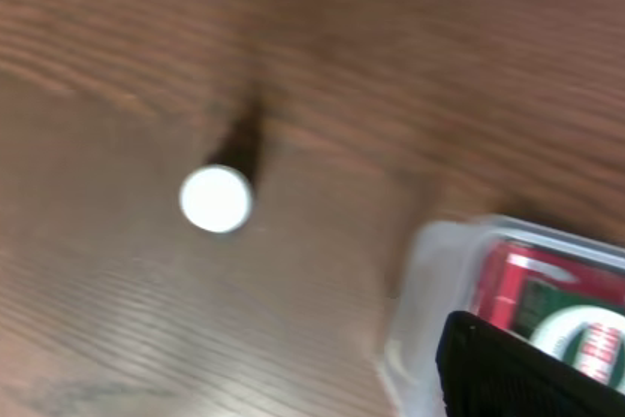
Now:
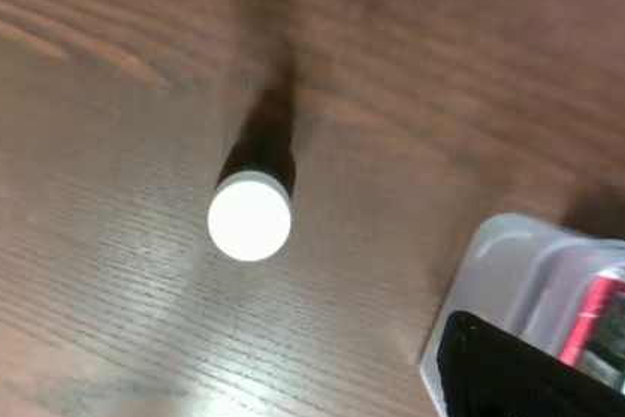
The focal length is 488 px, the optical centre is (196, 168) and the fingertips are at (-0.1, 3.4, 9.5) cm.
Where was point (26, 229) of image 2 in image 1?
[32, 242]
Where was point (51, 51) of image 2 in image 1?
[61, 90]
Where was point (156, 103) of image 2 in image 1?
[146, 132]
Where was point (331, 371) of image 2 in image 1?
[299, 369]
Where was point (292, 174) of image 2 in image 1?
[259, 189]
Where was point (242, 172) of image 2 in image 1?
[211, 167]
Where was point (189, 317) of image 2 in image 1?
[172, 321]
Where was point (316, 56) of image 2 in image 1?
[278, 94]
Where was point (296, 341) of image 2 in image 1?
[268, 341]
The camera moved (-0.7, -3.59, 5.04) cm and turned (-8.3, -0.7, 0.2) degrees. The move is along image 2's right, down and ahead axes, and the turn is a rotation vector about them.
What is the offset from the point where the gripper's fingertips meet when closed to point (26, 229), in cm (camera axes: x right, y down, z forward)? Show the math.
In image 1: (32, 242)
Lens distortion: small
With the camera's turn undone = (32, 242) rotated by (8.3, 0.7, -0.2) degrees = (41, 171)
Shift in y = 171 - 229 = -58 px
Pixels from centre = 171 - 168 = 3 px
Depth = (focal length * move down - pixels from centre * move ahead) / shift = (488 * (-3.59) - 3 * 5.04) / (-58) = (-1751.92 - 15.12) / (-58) = -1767.04 / (-58) = 30.5 cm
Right of the camera = (x - centre x) * depth / focal length = (26 - 196) * 30.5 / 488 = -10.6 cm
Down from the camera = (y - centre y) * depth / focal length = (229 - 168) * 30.5 / 488 = 3.8 cm
Offset = (right, down, depth) - fingertips = (-10.6, 3.8, 30.5) - (-0.1, 3.4, 9.5) = (-10.5, 0.4, 21.0) cm
Between the fingers? no
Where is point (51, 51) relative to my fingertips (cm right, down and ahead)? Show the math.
In image 1: (61, 90)
Lens distortion: small
With the camera's turn undone = (61, 90) rotated by (8.3, 0.7, -0.2) degrees = (62, 16)
Shift in y = 16 - 51 = -35 px
Pixels from centre = 16 - 168 = -152 px
Depth = (focal length * move down - pixels from centre * move ahead) / shift = (488 * (-3.59) - (-152) * 5.04) / (-35) = (-1751.92 - (-766.08)) / (-35) = -985.84 / (-35) = 28.2 cm
Right of the camera = (x - centre x) * depth / focal length = (51 - 196) * 28.2 / 488 = -8.4 cm
Down from the camera = (y - centre y) * depth / focal length = (51 - 168) * 28.2 / 488 = -6.8 cm
Offset = (right, down, depth) - fingertips = (-8.4, -6.8, 28.2) - (-0.1, 3.4, 9.5) = (-8.3, -10.2, 18.7) cm
Between the fingers? no
